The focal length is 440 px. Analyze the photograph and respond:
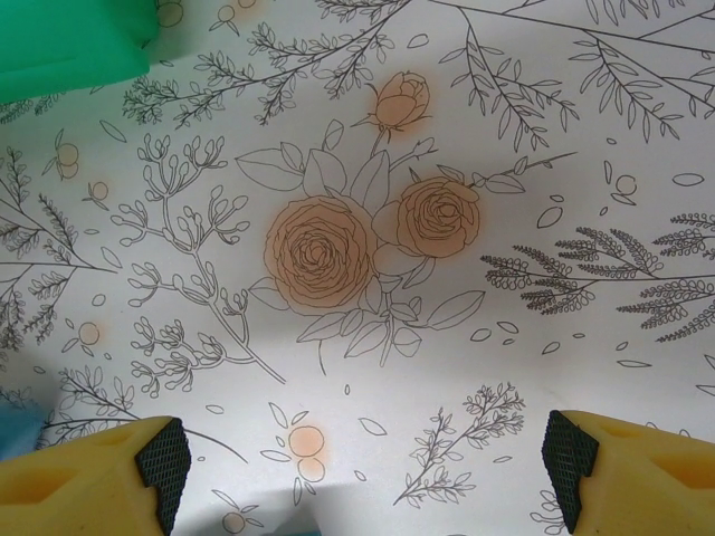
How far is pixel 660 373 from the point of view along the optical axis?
0.129m

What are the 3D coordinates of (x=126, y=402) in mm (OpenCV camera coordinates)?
(-89, 51, 164)

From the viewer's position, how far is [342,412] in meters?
0.148

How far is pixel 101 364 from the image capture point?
0.166 m

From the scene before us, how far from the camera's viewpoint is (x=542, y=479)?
0.136 meters

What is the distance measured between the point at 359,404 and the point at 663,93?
0.134 meters

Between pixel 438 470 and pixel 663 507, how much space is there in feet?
0.298

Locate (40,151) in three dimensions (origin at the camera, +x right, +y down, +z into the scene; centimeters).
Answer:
(-12.6, -4.6, 16.9)

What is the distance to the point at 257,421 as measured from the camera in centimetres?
15.4

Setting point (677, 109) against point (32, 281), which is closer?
point (677, 109)

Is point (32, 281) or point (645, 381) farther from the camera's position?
point (32, 281)

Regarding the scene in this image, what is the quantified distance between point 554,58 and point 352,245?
0.280 feet

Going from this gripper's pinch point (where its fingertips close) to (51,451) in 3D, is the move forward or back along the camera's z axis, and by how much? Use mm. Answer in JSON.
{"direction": "back", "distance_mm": 20}

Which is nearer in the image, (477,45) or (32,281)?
(477,45)

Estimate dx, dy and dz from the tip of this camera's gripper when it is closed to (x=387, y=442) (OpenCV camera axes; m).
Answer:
(0.008, 0.023, 0.052)

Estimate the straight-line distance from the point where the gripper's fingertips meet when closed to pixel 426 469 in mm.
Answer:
62

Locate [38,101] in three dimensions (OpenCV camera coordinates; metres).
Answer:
(-0.126, -0.065, 0.169)

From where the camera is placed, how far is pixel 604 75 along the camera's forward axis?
0.130 metres

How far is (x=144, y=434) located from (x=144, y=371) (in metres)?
0.093

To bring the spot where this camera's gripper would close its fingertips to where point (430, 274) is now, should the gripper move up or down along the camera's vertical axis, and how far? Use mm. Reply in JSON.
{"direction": "up", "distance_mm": 33}

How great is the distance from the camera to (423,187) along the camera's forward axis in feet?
0.464

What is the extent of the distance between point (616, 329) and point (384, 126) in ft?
0.315

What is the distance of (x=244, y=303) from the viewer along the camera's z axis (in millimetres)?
154

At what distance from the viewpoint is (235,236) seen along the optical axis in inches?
6.07

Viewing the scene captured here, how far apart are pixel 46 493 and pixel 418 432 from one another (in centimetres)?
10.3
